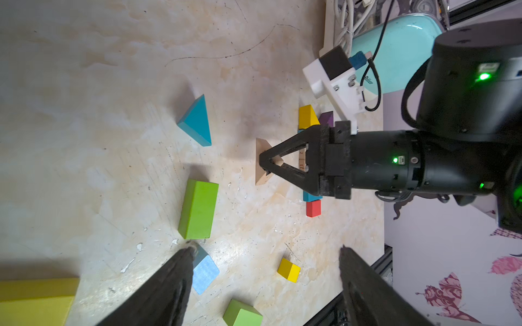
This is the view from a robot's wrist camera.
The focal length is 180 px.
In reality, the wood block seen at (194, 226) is 37 millimetres wide.
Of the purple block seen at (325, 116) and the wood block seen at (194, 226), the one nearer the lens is the wood block.
